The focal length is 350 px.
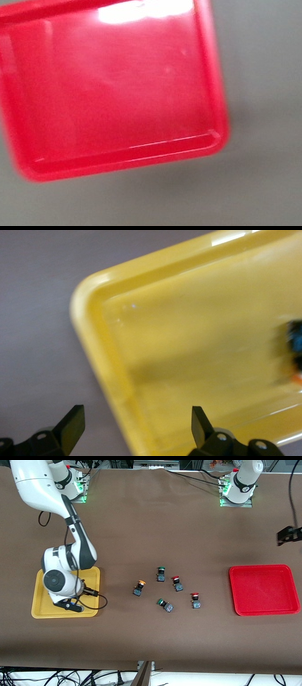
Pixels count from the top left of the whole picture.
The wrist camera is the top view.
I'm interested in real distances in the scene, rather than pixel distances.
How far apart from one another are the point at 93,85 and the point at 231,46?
0.214m

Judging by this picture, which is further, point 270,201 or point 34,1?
point 270,201

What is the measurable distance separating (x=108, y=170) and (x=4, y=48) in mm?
240

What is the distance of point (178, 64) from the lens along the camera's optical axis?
1.678 ft

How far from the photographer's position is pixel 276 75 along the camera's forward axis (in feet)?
1.637

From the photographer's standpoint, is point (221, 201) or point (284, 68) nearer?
point (284, 68)

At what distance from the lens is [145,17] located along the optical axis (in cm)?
50.4

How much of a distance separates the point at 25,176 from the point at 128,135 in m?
0.174

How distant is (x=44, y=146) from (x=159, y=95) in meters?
0.204

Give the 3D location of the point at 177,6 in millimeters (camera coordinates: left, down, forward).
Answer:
(-39, -151, 496)

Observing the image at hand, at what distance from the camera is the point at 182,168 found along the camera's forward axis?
0.543m

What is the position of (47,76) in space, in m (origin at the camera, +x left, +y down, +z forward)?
(0.156, -0.054, 0.541)

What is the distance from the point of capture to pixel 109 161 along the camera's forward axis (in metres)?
0.539

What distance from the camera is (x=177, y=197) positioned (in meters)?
0.553

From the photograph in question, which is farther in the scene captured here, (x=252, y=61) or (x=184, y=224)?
(x=184, y=224)

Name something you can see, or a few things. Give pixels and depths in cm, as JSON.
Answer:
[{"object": "bare red tray", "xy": [101, 80], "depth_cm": 53.1}]

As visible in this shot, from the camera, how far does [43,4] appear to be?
494 millimetres

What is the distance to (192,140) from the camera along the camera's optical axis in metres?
0.525
